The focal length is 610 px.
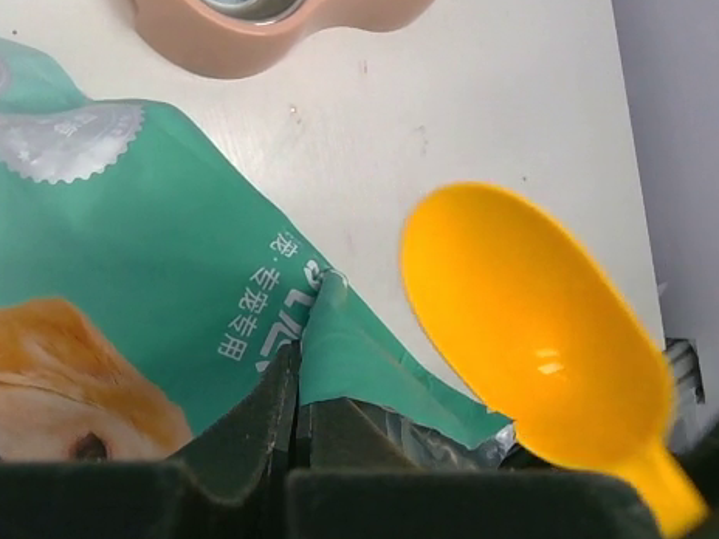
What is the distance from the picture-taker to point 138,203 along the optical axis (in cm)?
20.5

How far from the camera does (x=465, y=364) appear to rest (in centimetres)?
21.2

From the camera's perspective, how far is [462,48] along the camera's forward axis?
0.595 m

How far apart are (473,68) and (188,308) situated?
487 millimetres

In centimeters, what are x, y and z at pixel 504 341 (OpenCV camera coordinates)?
(5.0, 2.5, 21.3)

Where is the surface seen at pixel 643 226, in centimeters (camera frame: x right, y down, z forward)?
(35.4, -5.3, 77.3)

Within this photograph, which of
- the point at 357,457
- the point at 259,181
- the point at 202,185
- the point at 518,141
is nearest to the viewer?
the point at 357,457

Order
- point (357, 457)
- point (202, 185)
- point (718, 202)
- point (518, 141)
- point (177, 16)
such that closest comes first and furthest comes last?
point (357, 457) → point (202, 185) → point (177, 16) → point (518, 141) → point (718, 202)

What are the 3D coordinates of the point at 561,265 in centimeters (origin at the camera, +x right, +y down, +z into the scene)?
(6.6, -0.1, 20.2)

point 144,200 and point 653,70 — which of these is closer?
point 144,200

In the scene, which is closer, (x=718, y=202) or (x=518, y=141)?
(x=518, y=141)

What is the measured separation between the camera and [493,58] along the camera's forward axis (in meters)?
0.620

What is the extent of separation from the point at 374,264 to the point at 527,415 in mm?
323

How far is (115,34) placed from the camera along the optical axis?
1.324 feet

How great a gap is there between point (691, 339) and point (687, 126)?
0.918ft

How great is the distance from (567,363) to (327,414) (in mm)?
139

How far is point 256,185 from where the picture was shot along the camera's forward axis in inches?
18.19

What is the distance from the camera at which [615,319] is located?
20.6 cm

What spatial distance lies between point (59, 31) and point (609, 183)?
23.72 inches

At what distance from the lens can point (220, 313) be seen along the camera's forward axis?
0.190m

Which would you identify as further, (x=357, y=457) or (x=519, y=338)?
(x=519, y=338)

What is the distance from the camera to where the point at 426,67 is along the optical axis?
567 millimetres

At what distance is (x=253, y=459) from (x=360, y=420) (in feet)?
0.072
